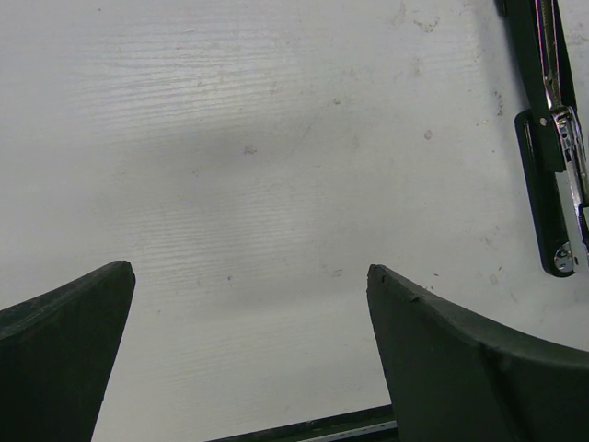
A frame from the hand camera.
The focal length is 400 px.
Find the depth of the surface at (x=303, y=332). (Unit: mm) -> 331 mm
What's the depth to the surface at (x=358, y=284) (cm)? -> 33.1 cm
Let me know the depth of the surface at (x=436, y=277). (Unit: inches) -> 13.6 in
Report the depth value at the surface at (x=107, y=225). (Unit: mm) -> 275 mm
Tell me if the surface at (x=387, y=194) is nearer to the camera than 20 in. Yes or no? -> yes
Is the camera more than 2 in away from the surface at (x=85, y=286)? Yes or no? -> yes
